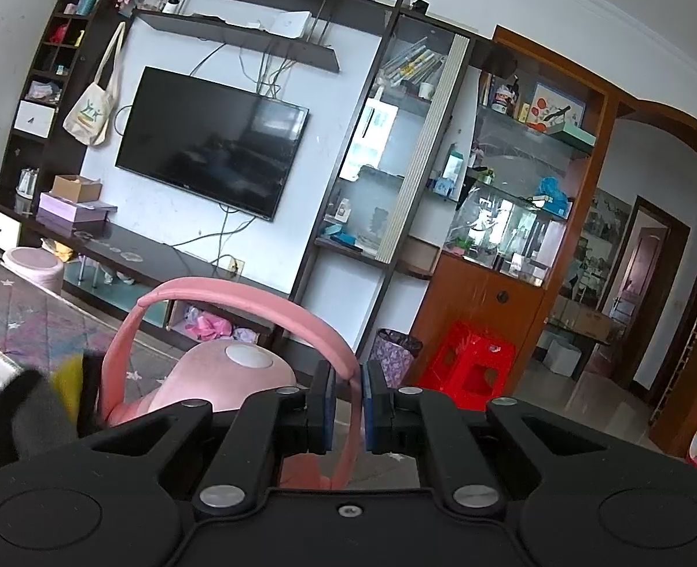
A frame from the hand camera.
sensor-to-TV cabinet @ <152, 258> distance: 6.9 feet
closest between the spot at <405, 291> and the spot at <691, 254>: The spot at <405, 291>
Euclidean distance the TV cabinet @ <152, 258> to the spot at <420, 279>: 4.6 feet
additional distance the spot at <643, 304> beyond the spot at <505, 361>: 7.8 feet
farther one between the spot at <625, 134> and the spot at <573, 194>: The spot at <625, 134>
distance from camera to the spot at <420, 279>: 7.2 feet
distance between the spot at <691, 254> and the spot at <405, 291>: 13.4 feet
